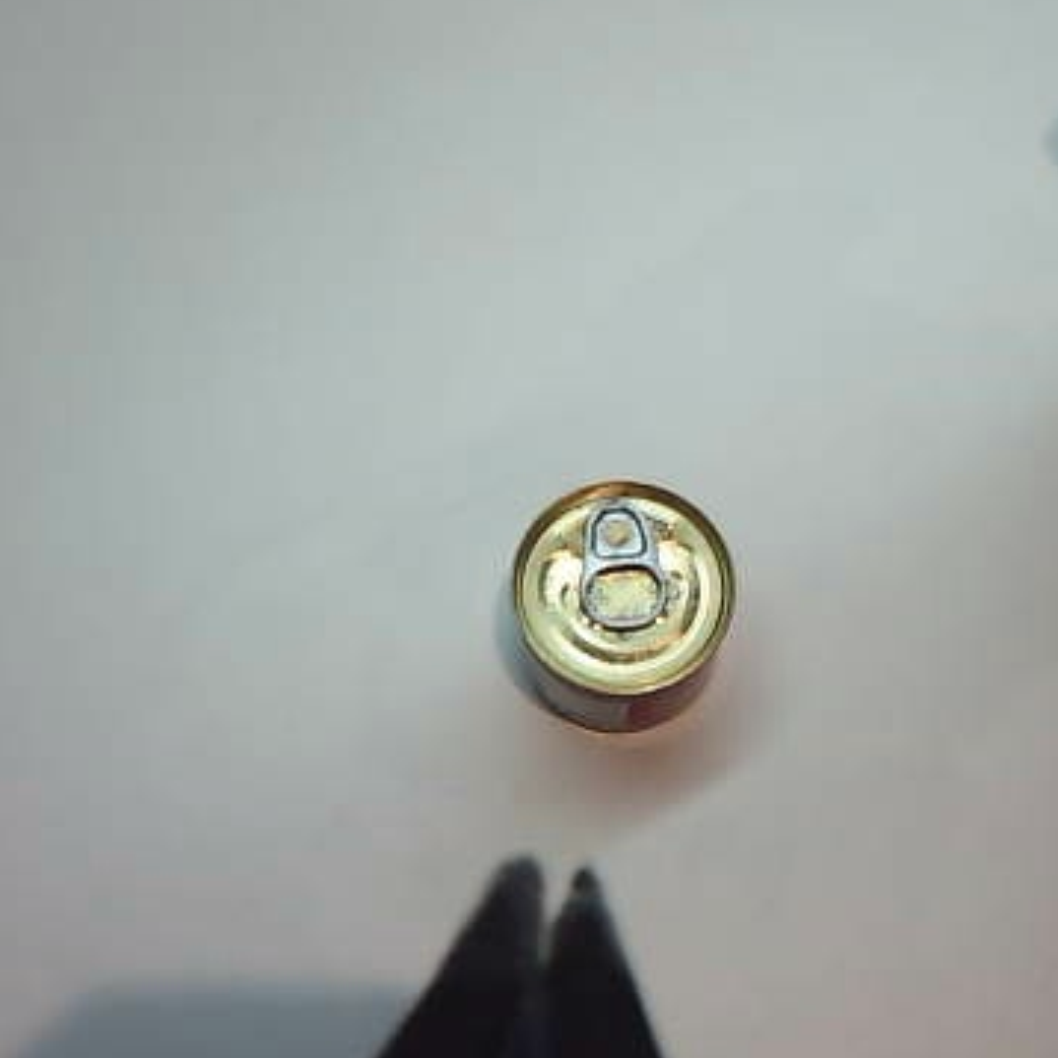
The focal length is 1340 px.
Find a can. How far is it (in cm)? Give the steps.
Position in the image: (619, 571)
Endpoints: (515, 607), (731, 607)
Size in pixels = 731 − 515 = 216 px
Actual size ≈ 4.6 cm
Depth = focal length × actual size ÷ size in pixels = 1340 × 4.6 ÷ 216 = 28.5 cm
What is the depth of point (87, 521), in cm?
36.0
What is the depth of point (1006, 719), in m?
0.351
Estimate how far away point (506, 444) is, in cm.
37.9
